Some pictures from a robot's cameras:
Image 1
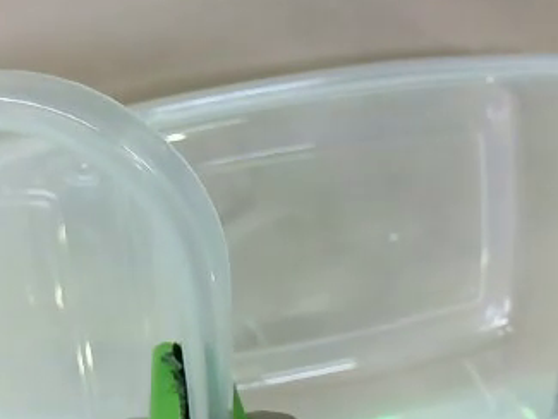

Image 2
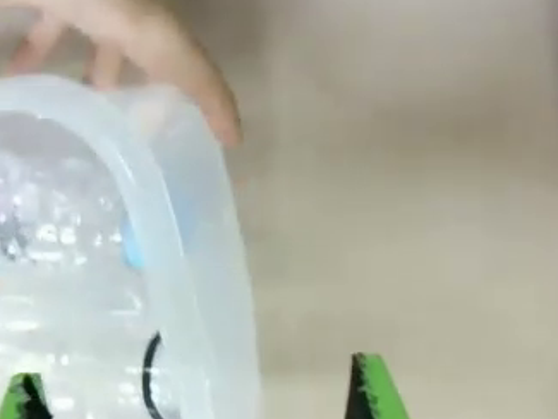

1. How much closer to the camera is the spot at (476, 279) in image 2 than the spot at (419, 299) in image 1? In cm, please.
6.2 cm.
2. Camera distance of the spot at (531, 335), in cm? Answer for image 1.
Roughly 40.3 cm.
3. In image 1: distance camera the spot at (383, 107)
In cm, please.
Roughly 33.5 cm.
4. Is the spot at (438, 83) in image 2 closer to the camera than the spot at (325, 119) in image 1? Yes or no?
Yes.
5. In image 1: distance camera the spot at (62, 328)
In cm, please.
Roughly 31.0 cm.
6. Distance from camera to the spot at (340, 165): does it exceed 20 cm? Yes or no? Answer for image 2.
Yes.
